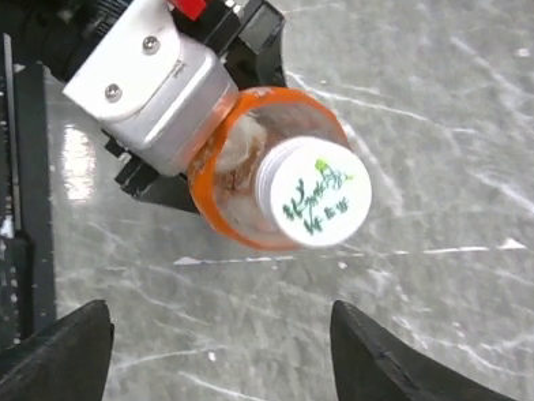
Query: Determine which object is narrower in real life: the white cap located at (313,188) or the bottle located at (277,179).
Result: white cap
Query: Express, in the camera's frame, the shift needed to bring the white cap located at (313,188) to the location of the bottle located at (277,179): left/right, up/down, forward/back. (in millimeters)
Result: 10 to the left, 2 up, 2 back
